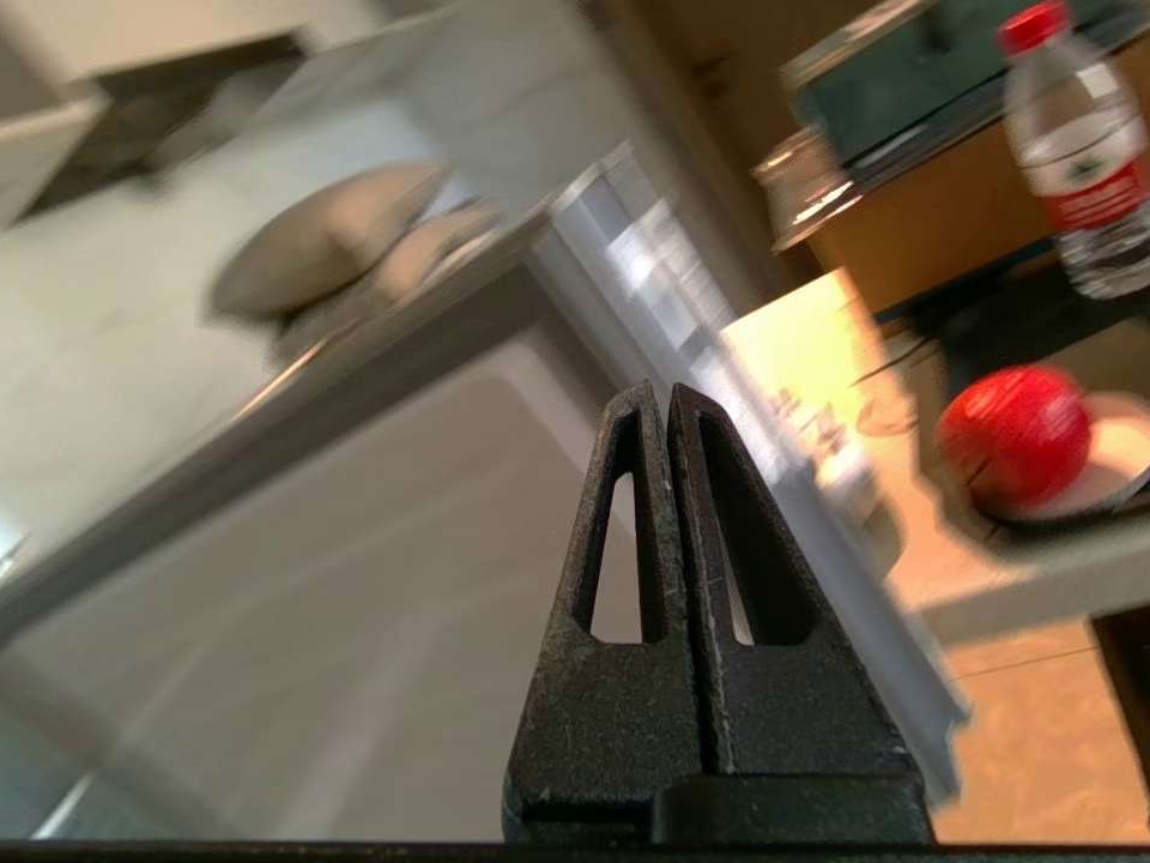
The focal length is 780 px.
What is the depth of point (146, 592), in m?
0.469
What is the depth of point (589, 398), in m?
0.297
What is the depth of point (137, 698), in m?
0.542
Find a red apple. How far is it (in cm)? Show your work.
Position in the image: (1012, 429)
Endpoints: (981, 379), (1058, 490)
Size in pixels = sqrt((1058 - 981)^2 + (490 - 379)^2) = 135 px
Real size ≈ 7.6 cm
Distance from the camera = focal length * real size / size in pixels = 780 * 7.6 / 135 = 43.9 cm
